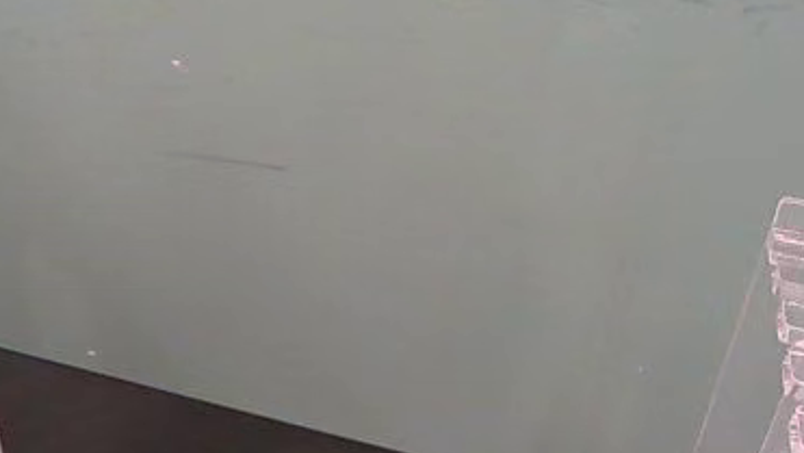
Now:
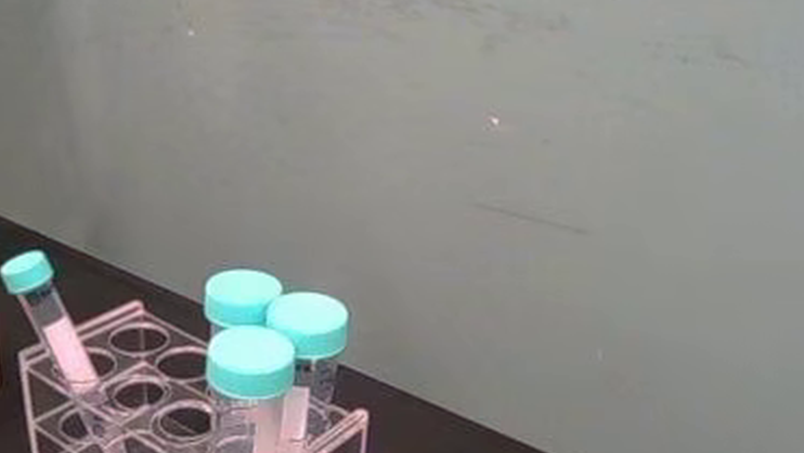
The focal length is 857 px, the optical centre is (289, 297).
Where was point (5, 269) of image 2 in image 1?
out of view
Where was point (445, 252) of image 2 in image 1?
[151, 207]
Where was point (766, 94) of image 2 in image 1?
[423, 10]
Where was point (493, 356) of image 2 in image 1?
[217, 307]
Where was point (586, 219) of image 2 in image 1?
[281, 155]
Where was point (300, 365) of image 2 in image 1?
out of view
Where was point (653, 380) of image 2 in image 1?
[370, 306]
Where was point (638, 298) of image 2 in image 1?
[342, 227]
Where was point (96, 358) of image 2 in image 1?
out of view
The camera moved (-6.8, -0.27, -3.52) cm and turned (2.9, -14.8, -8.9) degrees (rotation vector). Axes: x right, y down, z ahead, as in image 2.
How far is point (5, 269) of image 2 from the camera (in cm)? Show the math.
Same point in image 1: out of view, so can't triangulate
Estimated depth ≈ 38.3 cm
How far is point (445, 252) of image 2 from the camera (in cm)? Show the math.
Same point in image 1: (151, 207)
Lens distortion: small
Corrected for the turn = (151, 207) rotated by (-2.9, 14.8, 8.9) degrees = (385, 248)
Shift in x = 385 - 445 = -60 px
Pixels from centre = 385 - 289 = 96 px
Depth = (focal length * move right - pixels from centre * move ahead) / shift = (857 * (-6.8) - 96 * (-3.52)) / (-60) = (-5827.6 - (-337.92)) / (-60) = -5489.68 / (-60) = 91.5 cm
